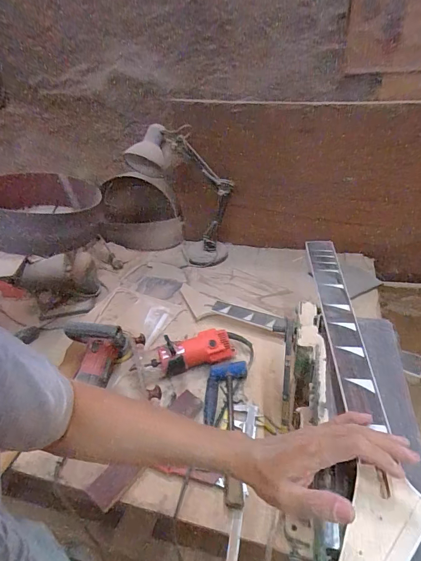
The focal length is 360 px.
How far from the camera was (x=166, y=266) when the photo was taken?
3.975ft

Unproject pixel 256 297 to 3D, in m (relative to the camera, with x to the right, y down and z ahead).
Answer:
(0.135, 0.049, 1.064)

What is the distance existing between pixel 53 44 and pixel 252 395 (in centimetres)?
116.0

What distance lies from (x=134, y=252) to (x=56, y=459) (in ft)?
2.422

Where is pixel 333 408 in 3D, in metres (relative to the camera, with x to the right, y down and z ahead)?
(0.160, 0.165, 0.465)

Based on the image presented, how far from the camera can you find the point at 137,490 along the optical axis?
64.3cm

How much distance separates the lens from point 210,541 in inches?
39.61

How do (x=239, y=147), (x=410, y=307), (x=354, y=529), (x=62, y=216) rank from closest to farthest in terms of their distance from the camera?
(x=354, y=529) < (x=62, y=216) < (x=239, y=147) < (x=410, y=307)

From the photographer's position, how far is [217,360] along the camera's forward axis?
85.0 centimetres

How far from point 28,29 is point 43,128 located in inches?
11.62

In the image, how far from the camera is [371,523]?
34.0cm

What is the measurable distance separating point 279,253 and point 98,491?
0.869m

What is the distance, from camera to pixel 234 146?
3.253ft

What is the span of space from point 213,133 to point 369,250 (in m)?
0.634

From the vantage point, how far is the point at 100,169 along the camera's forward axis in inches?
51.89

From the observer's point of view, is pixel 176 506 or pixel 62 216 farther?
pixel 62 216

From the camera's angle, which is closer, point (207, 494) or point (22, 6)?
point (207, 494)

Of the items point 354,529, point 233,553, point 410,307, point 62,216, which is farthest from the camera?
point 410,307

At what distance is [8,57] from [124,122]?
42.8 centimetres

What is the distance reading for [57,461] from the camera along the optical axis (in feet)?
2.293

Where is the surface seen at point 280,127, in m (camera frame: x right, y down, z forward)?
(0.169, -0.371, 0.872)

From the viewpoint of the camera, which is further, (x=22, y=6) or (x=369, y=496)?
(x=22, y=6)

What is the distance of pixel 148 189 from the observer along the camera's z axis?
4.069ft
